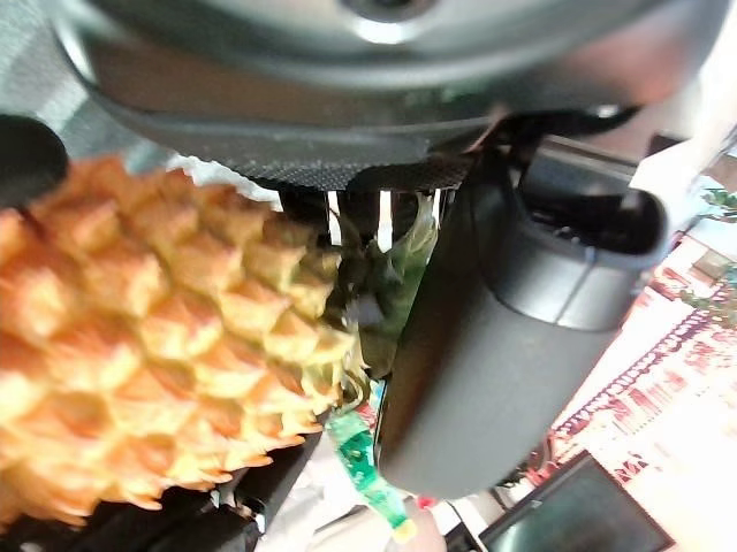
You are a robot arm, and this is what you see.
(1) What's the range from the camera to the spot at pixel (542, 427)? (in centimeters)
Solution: 6.4 centimeters
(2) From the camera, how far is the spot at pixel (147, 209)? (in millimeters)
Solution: 86 millimeters
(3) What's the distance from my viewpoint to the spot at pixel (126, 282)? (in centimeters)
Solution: 7.8 centimeters
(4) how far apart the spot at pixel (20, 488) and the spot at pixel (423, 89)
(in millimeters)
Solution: 114 millimeters
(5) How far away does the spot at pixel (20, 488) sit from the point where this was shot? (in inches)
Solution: 3.0 inches
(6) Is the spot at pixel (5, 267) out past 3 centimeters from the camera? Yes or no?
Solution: yes
